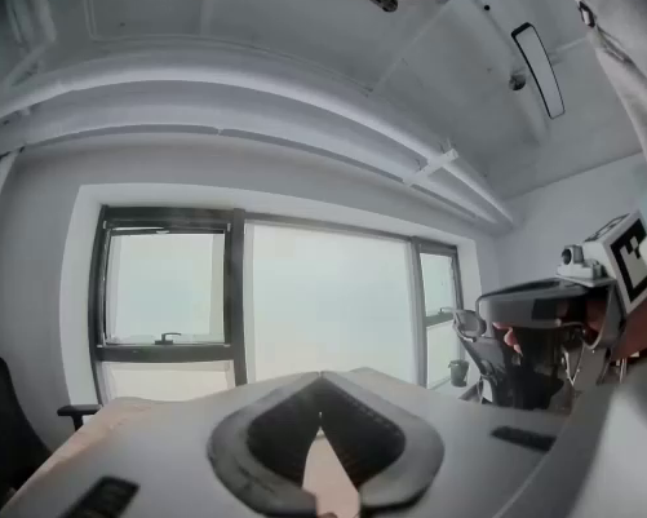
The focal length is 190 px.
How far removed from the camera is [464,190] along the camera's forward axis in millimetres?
1554

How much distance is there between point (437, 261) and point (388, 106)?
180.7 centimetres

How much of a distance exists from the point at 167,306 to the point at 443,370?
8.796ft

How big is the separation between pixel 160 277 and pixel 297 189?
1.012 meters

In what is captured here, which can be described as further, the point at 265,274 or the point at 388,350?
the point at 388,350

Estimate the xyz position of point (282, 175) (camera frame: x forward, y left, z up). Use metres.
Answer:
(1.111, 0.242, 0.504)

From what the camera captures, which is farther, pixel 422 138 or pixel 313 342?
pixel 313 342

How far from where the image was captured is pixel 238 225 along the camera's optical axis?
1194 mm

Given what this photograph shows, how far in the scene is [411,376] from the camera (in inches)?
63.74

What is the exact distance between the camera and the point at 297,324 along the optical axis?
130.4 cm

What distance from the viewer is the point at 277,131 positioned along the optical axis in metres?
0.865

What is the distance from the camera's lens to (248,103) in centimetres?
73.7

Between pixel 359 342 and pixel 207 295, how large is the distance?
119.1 cm

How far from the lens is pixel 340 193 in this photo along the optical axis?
1.272m

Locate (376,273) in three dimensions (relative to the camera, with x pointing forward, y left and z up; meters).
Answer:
(1.718, -0.478, -0.124)

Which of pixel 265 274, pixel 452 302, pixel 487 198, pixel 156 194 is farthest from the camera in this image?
pixel 452 302

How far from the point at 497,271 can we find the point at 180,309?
3.660 metres

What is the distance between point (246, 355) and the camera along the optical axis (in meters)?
1.099

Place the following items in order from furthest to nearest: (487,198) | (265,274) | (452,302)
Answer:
(452,302) → (487,198) → (265,274)

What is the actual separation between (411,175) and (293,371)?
1586mm

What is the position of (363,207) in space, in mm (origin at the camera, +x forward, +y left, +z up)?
(1333, -278, 362)

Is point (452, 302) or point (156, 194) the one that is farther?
point (452, 302)

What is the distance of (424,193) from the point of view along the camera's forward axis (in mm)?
1538
